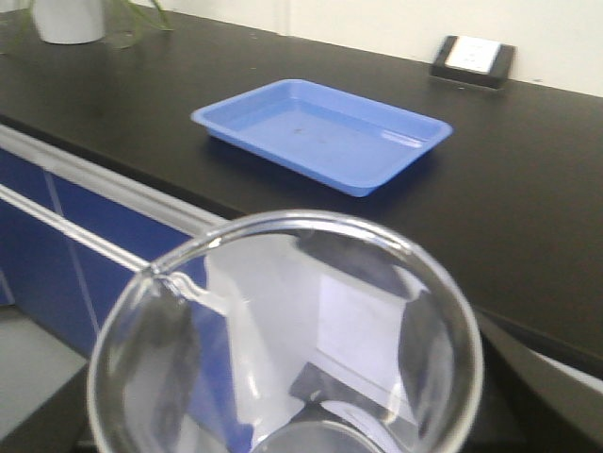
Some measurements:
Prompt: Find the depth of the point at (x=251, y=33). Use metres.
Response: 1.24 meters.

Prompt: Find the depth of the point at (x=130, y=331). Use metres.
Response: 0.10 meters.

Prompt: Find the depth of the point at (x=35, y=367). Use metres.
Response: 1.26 meters.

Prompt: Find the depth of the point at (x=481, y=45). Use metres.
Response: 0.99 meters.

